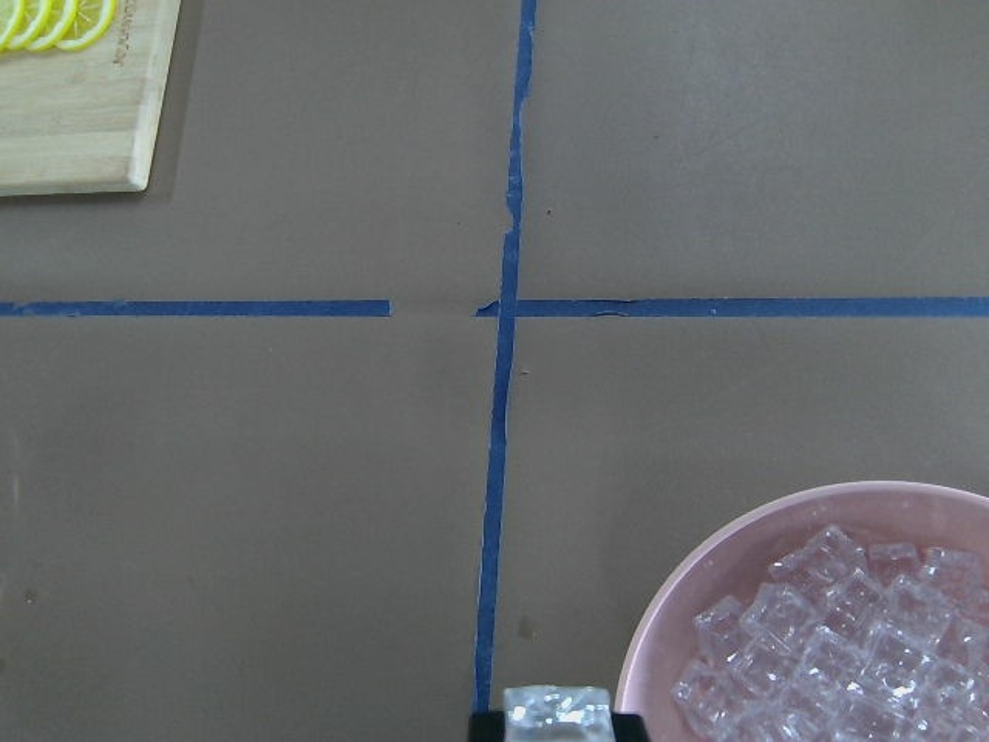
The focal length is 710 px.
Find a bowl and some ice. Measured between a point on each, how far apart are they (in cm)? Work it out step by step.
Bowl: at (873, 510), depth ~ 28.8 cm
Ice: at (722, 637), depth ~ 32.1 cm
Difference in the image plane ~ 8.1 cm
Depth difference = 32.1 - 28.8 = 3.3 cm
Straight-line distance = sqrt(difference in the image plane**2 + depth difference**2) = sqrt(8.1**2 + 3.3**2) = 8.7 cm
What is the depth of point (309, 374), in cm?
43.4
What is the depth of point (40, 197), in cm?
50.9
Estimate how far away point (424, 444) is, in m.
0.410
